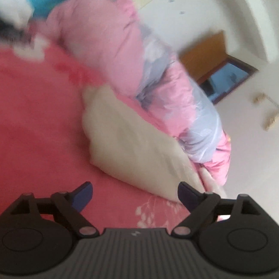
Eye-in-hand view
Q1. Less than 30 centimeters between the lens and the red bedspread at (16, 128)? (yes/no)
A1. yes

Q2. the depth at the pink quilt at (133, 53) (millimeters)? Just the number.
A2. 464

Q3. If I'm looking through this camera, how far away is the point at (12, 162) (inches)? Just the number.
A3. 4.5

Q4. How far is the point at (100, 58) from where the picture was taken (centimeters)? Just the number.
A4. 41.4

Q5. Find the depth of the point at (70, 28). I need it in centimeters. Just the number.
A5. 34.6

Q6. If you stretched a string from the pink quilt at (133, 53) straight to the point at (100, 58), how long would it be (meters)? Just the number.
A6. 0.115

